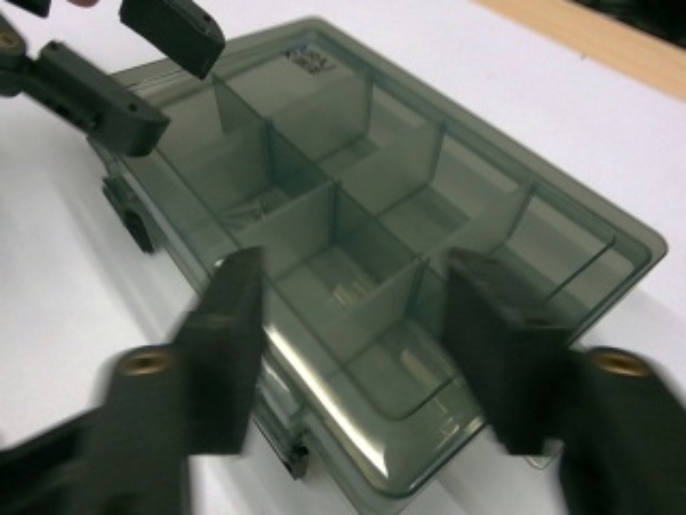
Is pixel [410, 387] further away from the camera than pixel [537, 136]? No
Along the viewing direction, how far away is pixel [189, 104]? 22.7 centimeters
Which one's further back, pixel [369, 327] or pixel [86, 33]? Pixel [86, 33]
If I'm looking through this camera, how far away is pixel [684, 245]? 22.0 centimeters
What depth does the camera see pixel [654, 245] at? 16.3 centimeters
